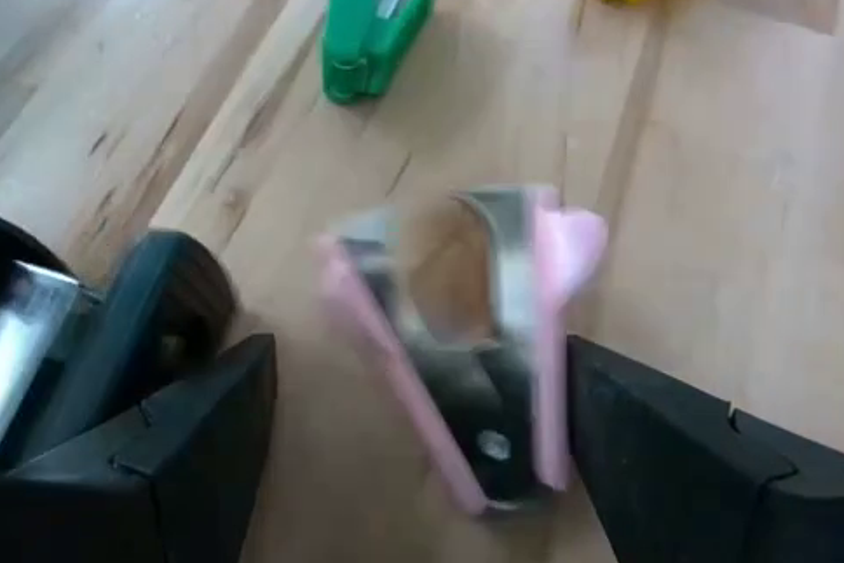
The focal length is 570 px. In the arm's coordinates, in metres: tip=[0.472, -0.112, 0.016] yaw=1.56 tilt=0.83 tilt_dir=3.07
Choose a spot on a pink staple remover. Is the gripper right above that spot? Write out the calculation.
Pink staple remover: pixel (473, 352)
Spot straight below the gripper: (413, 370)
Offset right in the picture ≈ 0.010 m
Offset up in the picture ≈ 0.001 m
Picture right, in the arm's axes = (cos(yaw), sin(yaw)) = (cos(1.56), sin(1.56)) = (0.011, 1.000)
Picture up, in the arm's axes = (-sin(yaw), cos(yaw)) = (-1.000, 0.011)
Move = offset right × picture right + offset up × picture up = 0.010 × (0.011, 1.000) + 0.001 × (-1.000, 0.011) = (-0.001, 0.010) m
Target = tip + move = (0.472, -0.112) + (-0.001, 0.010) = (0.471, -0.102) m
Distance to move = √((-0.001)² + 0.010²) = 0.010 m
Lined up (within 0.02 m)? 0.010 < 0.02, so yes
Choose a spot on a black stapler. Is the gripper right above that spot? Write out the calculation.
Black stapler: pixel (7, 345)
Spot straight below the gripper: (413, 370)
Offset right in the picture ≈ -0.066 m
Offset up in the picture ≈ -0.004 m
Picture right, in the arm's axes = (cos(yaw), sin(yaw)) = (cos(1.56), sin(1.56)) = (0.011, 1.000)
Picture up, in the arm's axes = (-sin(yaw), cos(yaw)) = (-1.000, 0.011)
Move = offset right × picture right + offset up × picture up = -0.066 × (0.011, 1.000) + (-0.004) × (-1.000, 0.011) = (0.003, -0.066) m
Target = tip + move = (0.472, -0.112) + (0.003, -0.066) = (0.475, -0.178) m
Distance to move = √(0.003² + (-0.066)²) = 0.066 m
Lined up (within 0.02 m)? 0.066 ≥ 0.02, so no
